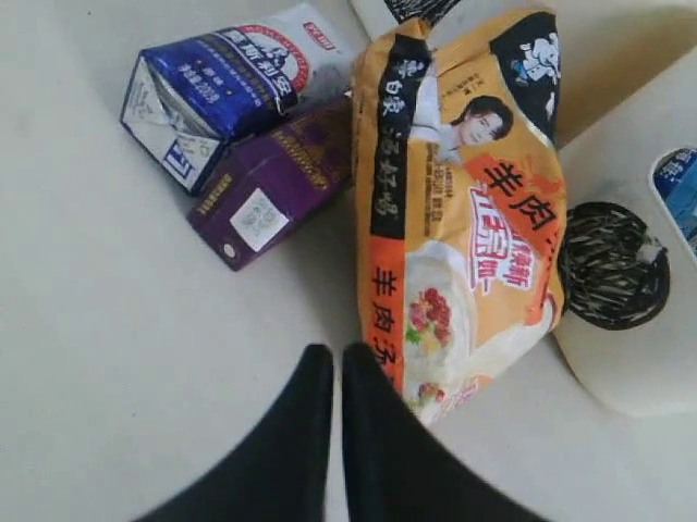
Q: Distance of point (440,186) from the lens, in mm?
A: 184 mm
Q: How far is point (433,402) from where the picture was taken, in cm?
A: 20.8 cm
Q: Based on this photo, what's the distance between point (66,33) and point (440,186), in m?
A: 0.173 m
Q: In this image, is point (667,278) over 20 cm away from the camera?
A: Yes
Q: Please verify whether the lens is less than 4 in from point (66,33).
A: No
